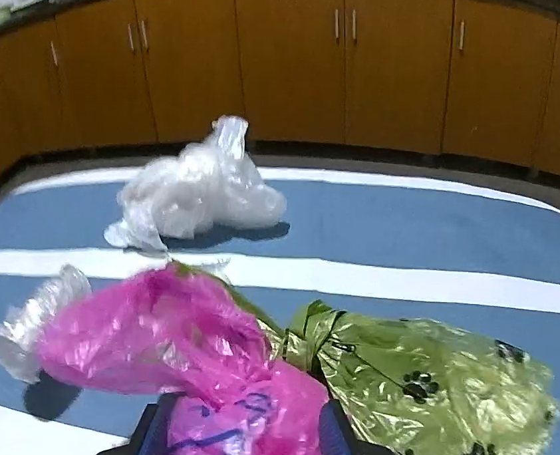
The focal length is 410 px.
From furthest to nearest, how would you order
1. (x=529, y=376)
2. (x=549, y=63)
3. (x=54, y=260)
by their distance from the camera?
(x=549, y=63) > (x=54, y=260) > (x=529, y=376)

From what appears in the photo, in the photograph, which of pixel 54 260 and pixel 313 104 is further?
pixel 313 104

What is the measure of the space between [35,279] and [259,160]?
1.39 meters

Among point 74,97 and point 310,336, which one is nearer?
point 310,336

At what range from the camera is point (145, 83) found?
1.52 m

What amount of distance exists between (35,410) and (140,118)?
63.85 inches

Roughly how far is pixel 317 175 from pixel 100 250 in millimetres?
186

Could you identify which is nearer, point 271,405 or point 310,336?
point 271,405

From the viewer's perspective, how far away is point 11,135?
1.64 meters

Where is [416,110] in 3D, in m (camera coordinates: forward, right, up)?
(1.443, 0.507, 0.455)

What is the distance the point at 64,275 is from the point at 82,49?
5.391 feet

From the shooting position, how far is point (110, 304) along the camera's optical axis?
0.12 m

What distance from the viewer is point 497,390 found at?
14.4cm

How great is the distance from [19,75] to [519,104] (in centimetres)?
207.1

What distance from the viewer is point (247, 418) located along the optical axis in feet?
0.34

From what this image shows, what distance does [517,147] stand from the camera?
1.43 meters

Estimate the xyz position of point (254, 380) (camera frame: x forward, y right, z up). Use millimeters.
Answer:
(116, -7, -45)

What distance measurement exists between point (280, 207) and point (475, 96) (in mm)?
1406

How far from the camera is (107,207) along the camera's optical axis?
32.1 cm

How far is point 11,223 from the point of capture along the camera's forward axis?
31.8cm

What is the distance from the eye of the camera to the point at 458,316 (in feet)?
0.68

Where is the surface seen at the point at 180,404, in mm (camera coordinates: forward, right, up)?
(111, -29, -52)

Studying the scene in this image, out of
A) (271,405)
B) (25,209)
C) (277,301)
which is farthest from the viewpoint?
(25,209)
